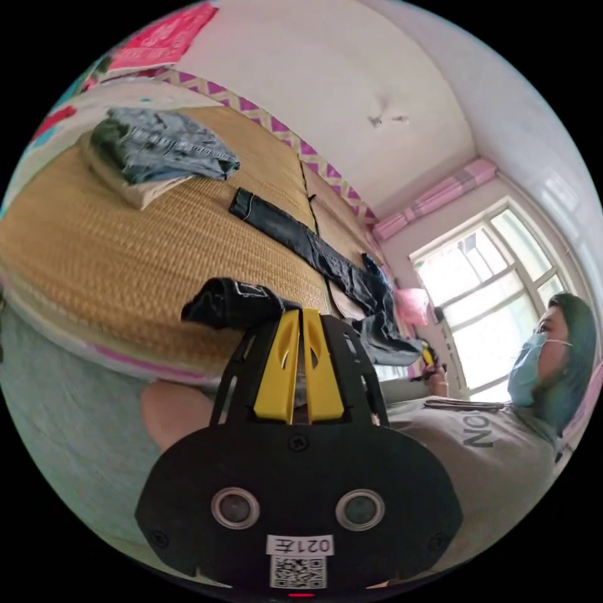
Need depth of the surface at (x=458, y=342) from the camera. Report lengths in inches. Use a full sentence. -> The surface at (x=458, y=342) lies at roughly 59.1 inches from the camera.
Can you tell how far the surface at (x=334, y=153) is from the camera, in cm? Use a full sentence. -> From where the picture was taken, the surface at (x=334, y=153) is about 160.8 centimetres away.
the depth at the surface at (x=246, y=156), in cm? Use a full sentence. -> Seen from the camera, the surface at (x=246, y=156) lies at a depth of 64.8 centimetres.
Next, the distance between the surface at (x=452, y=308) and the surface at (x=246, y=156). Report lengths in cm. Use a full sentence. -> Between the surface at (x=452, y=308) and the surface at (x=246, y=156), the distance is 234.1 centimetres.
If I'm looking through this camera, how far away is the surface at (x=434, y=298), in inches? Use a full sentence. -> The surface at (x=434, y=298) sits 70.7 inches from the camera.
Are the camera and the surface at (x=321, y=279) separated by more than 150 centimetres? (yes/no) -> No.
